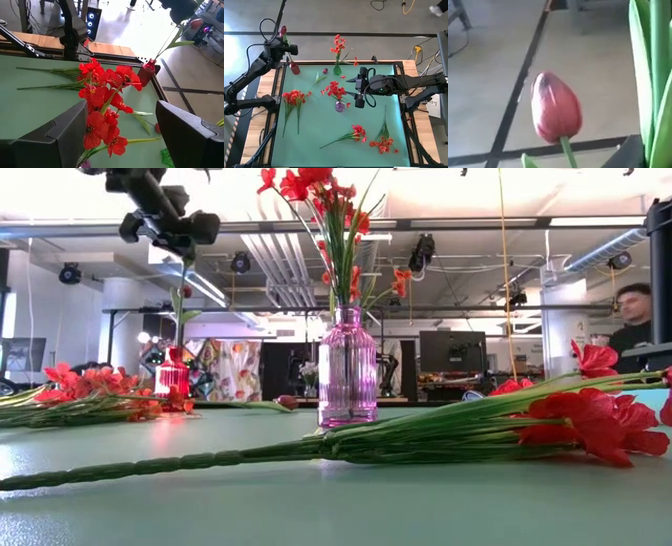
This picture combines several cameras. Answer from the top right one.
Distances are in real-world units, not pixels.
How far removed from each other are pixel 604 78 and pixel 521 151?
80.5cm

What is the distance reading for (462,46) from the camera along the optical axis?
3.156 m

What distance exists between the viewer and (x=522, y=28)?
3236mm

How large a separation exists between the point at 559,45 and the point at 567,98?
2.623 meters

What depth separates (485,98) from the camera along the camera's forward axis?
2.361 metres

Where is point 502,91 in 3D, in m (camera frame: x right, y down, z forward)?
(-0.398, 0.059, 2.387)

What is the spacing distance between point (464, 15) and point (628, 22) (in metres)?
1.669

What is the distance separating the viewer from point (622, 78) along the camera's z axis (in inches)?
86.72

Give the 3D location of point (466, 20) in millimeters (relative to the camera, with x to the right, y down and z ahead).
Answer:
(-917, -642, 3463)

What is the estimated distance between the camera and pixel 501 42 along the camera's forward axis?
3.075 m

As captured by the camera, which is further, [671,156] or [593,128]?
[593,128]

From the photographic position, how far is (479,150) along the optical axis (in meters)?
1.916

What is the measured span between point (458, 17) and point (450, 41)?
1.396 feet

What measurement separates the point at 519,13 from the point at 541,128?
348.7 cm

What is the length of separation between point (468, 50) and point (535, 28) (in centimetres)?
63.4

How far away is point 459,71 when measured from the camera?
2769 millimetres

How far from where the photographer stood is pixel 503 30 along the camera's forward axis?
3.299m

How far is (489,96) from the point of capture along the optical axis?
236.2 centimetres

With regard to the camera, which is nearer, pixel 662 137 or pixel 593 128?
pixel 662 137

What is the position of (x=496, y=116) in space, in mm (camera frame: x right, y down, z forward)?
(-395, 215, 2146)
